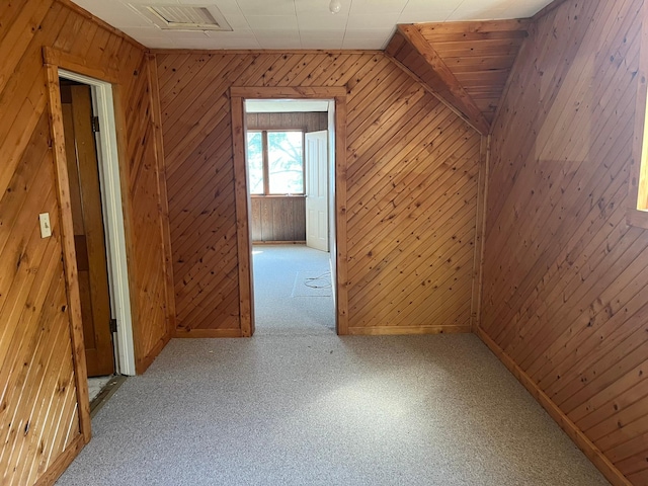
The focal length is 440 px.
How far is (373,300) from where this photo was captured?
3.97 m

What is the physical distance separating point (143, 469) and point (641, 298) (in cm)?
252

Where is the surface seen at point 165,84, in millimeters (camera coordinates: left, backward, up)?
(1296, -3596, 1296)

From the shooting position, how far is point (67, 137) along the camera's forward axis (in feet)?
9.42

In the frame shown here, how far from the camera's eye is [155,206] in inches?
143

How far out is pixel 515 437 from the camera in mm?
2457

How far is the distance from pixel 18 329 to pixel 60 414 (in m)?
0.57

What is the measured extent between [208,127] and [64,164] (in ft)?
5.07

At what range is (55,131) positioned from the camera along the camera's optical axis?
2.20 metres

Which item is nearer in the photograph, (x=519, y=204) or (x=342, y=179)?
(x=519, y=204)

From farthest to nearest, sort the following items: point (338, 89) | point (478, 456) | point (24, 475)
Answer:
point (338, 89), point (478, 456), point (24, 475)

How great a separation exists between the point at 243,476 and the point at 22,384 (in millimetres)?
1106

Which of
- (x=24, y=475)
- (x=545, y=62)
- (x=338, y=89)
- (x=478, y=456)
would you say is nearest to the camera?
(x=24, y=475)

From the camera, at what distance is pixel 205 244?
3.84m

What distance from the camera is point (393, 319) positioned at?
401cm

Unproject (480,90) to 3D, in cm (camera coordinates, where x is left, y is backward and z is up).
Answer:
(-119, -334, 116)

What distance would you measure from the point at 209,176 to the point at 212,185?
0.08 meters

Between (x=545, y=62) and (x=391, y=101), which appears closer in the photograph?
(x=545, y=62)

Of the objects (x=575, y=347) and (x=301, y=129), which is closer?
(x=575, y=347)

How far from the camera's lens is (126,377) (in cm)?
322

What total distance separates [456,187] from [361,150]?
0.87 m

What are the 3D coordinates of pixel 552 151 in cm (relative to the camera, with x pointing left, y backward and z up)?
(-137, -264, 55)

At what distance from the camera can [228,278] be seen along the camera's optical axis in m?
3.90
